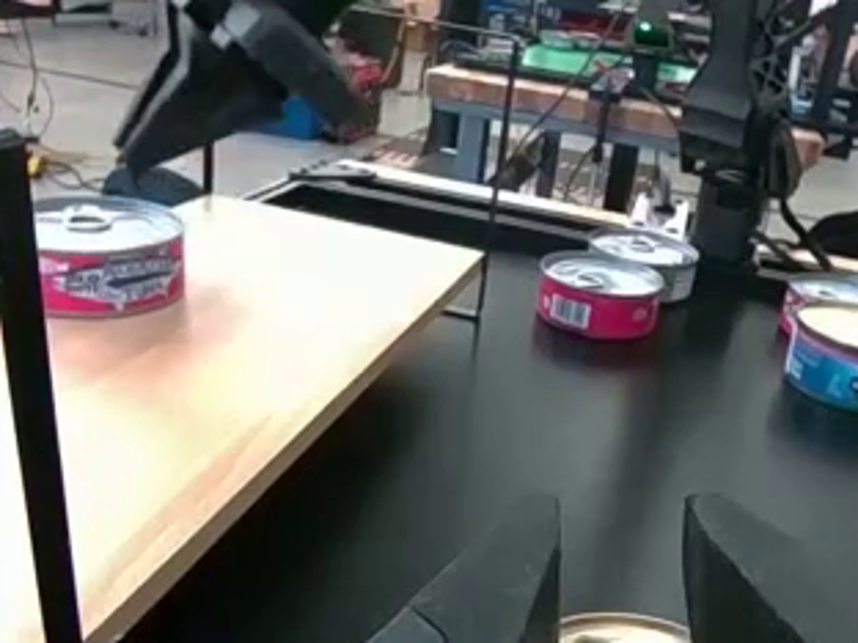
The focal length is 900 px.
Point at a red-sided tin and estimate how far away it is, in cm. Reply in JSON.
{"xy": [603, 292], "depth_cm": 59.1}
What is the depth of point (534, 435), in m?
0.463
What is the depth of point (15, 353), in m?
0.186
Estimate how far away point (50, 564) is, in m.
0.212
